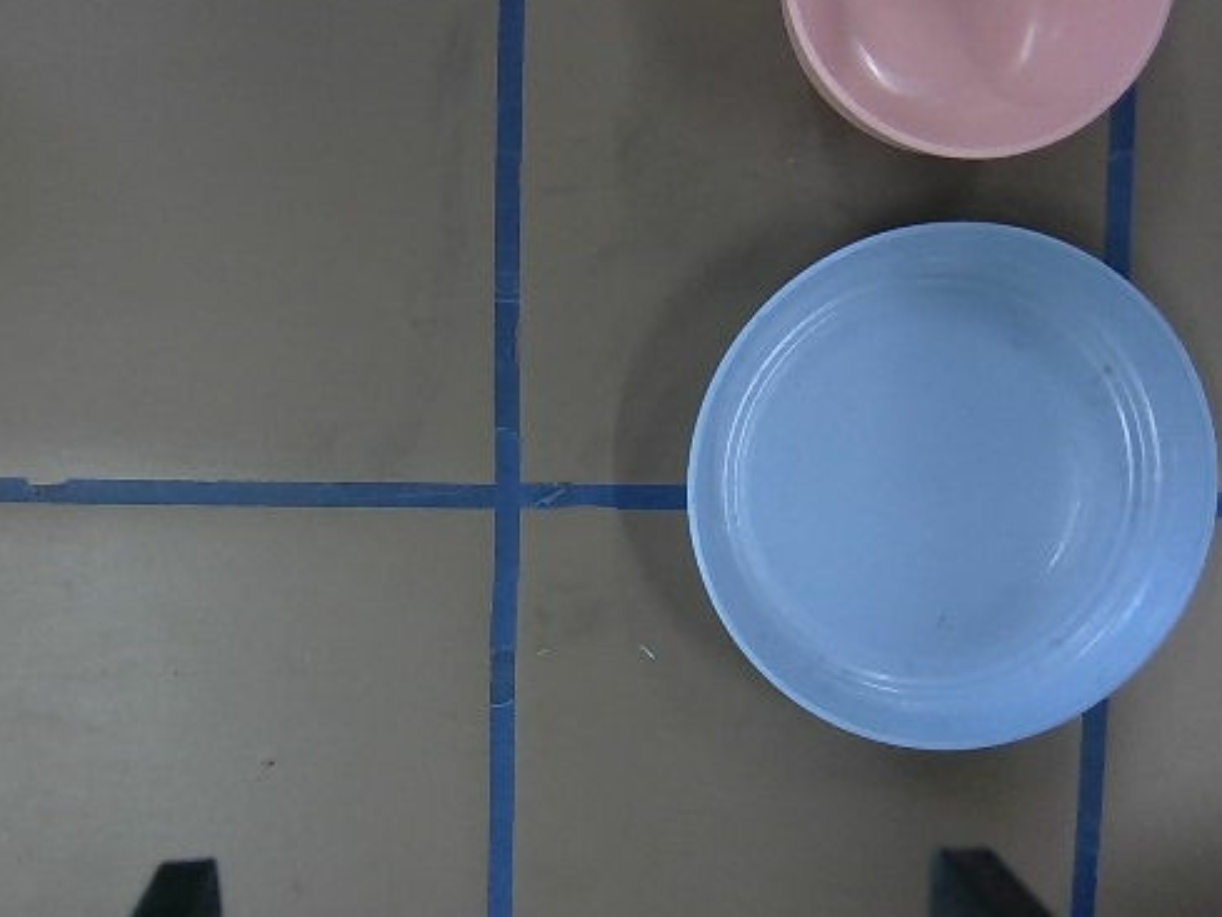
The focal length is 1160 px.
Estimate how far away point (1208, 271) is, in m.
0.457
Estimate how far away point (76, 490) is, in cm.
46.4
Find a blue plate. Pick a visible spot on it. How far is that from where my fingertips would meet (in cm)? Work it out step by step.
Where the fingertips would meet: pixel (567, 880), depth ~ 16.0 cm
Blue plate: pixel (953, 483), depth ~ 46.1 cm
Ahead = object depth - fingertip depth = 46.1 - 16.0 = 30.1 cm
Right of the fingertips ~ 17.5 cm
Down from the fingertips ~ -4.9 cm
Total distance = sqrt(ahead**2 + right**2 + down**2) = sqrt(30.1**2 + 17.5**2 + (-4.9)**2) = 35.2 cm
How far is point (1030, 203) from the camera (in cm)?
45.6
